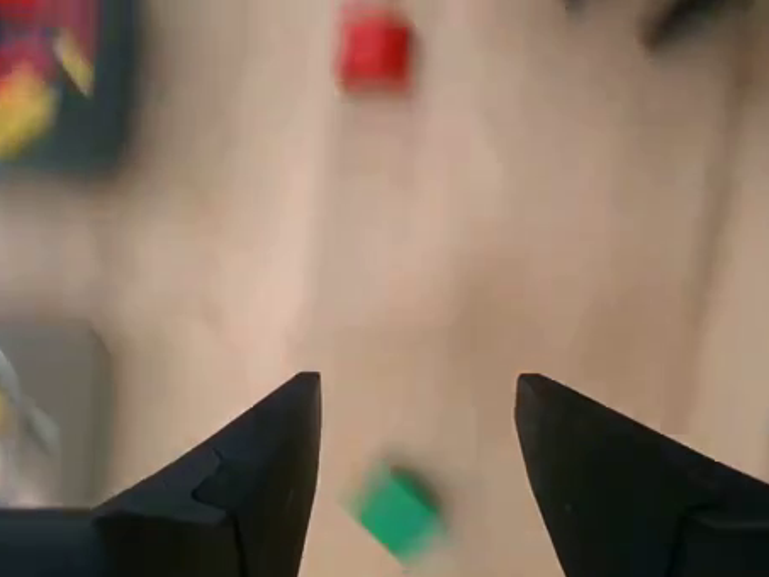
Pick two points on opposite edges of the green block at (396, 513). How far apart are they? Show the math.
Physical span ≈ 3.9 cm
Opposite edges: (373, 537), (428, 482)
Span in pixels = √((428 - 373)² + (537 - 482)²) = 78 px
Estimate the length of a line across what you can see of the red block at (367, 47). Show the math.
Physical span ≈ 3.7 cm
Opposite edges: (336, 47), (413, 47)
Span in pixels = 413 - 336 = 77 px
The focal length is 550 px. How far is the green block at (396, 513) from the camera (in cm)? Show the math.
Depth = focal length · physical span / span in pixels = 550 · 3.9 / 78 = 27.5 cm
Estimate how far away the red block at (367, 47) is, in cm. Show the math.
Depth = focal length · physical span / span in pixels = 550 · 3.7 / 77 = 26.4 cm
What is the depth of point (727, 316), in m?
0.26
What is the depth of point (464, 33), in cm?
27.2
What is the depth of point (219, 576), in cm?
5.7
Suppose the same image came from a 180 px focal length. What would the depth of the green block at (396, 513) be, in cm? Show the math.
Depth = focal length · physical span / span in pixels = 180 · 3.9 / 78 = 9.0 cm
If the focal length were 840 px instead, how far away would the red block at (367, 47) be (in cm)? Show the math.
Depth = focal length · physical span / span in pixels = 840 · 3.7 / 77 = 40.4 cm
